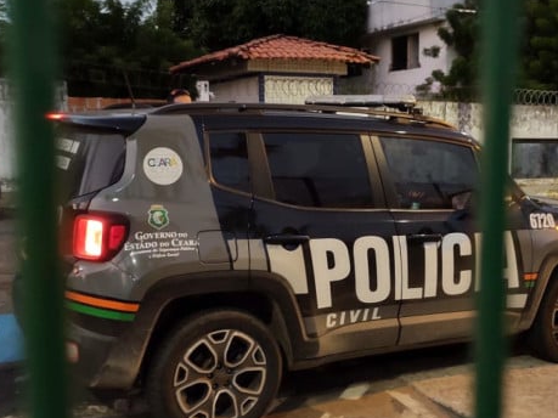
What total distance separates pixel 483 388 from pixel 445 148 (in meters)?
3.87

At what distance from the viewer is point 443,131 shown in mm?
4734

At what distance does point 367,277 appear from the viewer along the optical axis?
4.18 meters

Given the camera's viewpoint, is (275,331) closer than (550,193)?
Yes

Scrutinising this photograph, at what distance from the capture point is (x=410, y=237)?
14.2 feet

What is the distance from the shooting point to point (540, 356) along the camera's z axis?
5063mm

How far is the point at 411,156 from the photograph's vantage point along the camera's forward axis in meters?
4.60

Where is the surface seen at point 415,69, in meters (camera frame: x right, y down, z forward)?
(4.83, -4.94, 25.45)

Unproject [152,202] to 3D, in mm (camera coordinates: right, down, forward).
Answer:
(-635, -33, 3738)

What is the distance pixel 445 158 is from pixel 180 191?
1.85 meters

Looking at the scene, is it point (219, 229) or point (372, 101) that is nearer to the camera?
point (219, 229)

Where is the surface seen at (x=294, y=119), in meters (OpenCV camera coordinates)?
(0.10, -0.52, 4.27)

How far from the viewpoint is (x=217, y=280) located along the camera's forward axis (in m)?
3.79

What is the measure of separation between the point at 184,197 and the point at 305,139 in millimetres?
868

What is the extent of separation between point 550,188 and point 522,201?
15.4m

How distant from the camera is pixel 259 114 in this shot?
4.20 metres

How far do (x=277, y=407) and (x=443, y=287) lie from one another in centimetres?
125

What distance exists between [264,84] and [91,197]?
41.6 feet

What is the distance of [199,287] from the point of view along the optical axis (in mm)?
3755

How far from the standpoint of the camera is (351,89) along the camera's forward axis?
27144 millimetres

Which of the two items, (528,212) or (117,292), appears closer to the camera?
(117,292)

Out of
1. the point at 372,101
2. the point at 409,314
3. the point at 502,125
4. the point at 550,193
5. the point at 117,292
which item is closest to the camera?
the point at 502,125

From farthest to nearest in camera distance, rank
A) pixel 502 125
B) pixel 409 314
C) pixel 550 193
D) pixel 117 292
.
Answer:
pixel 550 193 > pixel 409 314 > pixel 117 292 > pixel 502 125
